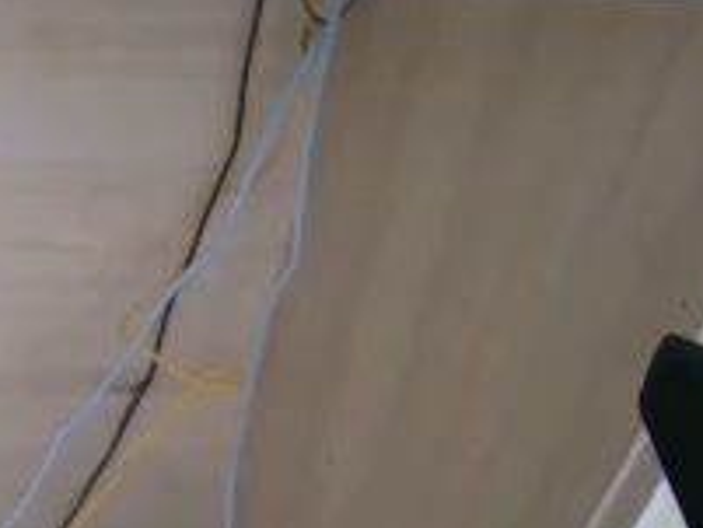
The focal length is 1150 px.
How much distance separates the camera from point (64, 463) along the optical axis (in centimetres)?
105.4

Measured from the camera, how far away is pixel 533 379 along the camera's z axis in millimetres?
556

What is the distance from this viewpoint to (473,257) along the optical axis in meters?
0.615

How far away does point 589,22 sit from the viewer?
0.519 m

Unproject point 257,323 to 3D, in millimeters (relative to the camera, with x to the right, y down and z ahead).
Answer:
(-84, 53, 986)

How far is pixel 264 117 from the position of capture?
2.805ft

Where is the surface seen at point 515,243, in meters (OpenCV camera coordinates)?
(0.072, -0.007, 0.572)

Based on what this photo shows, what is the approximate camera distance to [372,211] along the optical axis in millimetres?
751

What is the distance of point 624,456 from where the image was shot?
1.602 ft

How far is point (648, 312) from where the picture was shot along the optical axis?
47.5 cm

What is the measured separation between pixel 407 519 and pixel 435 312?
0.418 ft

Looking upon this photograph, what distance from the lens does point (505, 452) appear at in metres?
0.579

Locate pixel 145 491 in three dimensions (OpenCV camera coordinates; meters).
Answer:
(-0.202, 0.222, 1.099)
